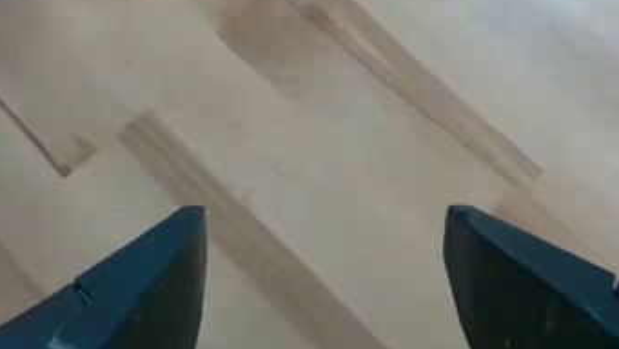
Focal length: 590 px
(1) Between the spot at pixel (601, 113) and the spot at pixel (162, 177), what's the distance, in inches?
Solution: 7.6 in
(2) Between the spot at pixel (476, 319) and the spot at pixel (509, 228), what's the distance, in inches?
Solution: 0.6 in
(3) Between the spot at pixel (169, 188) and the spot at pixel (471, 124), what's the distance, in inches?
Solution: 5.1 in
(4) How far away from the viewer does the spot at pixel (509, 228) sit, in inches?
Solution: 3.8 in
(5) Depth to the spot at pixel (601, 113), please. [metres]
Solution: 0.265 m
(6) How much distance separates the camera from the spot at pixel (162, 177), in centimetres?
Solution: 23.2 cm
